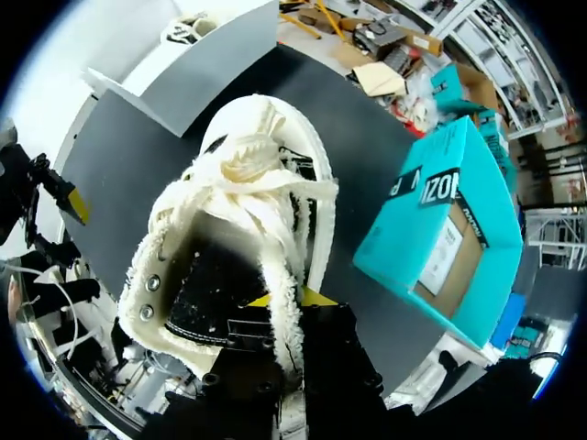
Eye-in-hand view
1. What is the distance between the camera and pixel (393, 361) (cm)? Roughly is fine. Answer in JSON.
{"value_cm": 33}
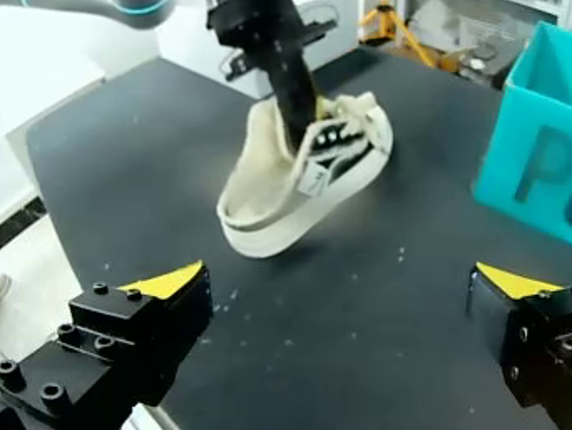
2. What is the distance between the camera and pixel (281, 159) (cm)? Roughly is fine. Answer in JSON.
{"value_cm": 38}
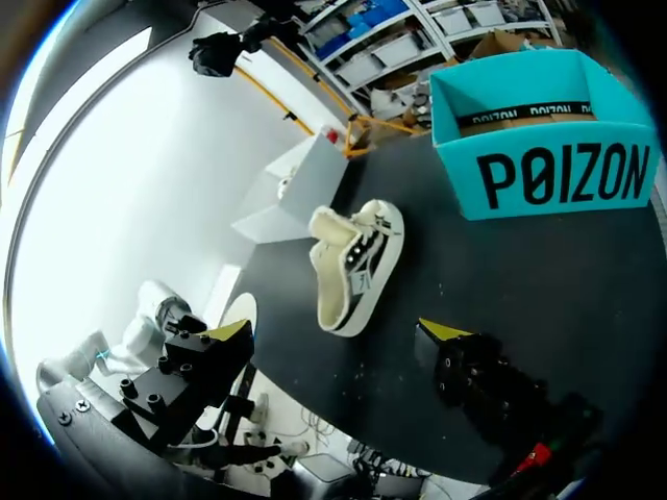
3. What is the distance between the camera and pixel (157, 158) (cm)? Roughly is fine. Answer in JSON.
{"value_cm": 111}
